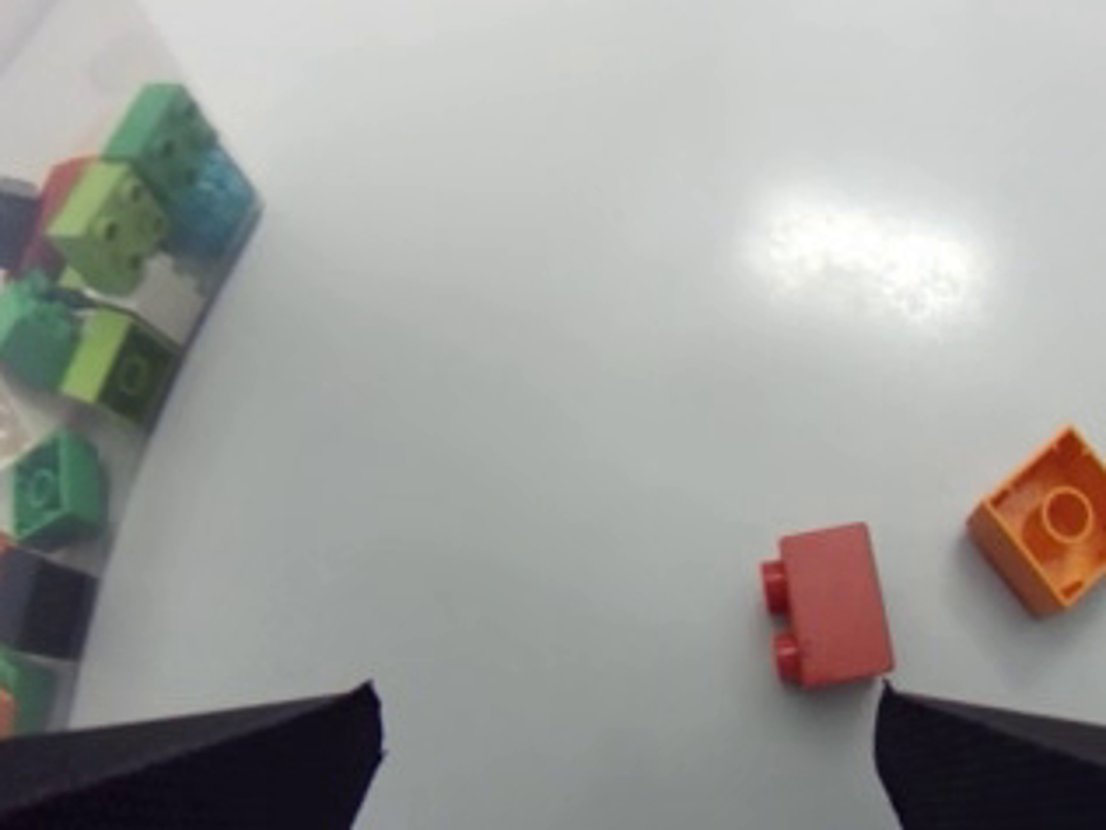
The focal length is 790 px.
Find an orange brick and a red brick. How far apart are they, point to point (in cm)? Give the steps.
Orange brick: at (1058, 520), depth ≈ 16.8 cm
Red brick: at (831, 607), depth ≈ 15.6 cm
Offset across the image ≈ 6.3 cm
Depth offset = 16.8 - 15.6 = 1.2 cm
Total distance = sqrt(offset across the image^2 + depth offset^2) = sqrt(6.3^2 + 1.2^2) = 6.4 cm
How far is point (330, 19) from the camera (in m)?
0.292
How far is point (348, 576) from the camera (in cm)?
21.3
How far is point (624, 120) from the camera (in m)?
0.239
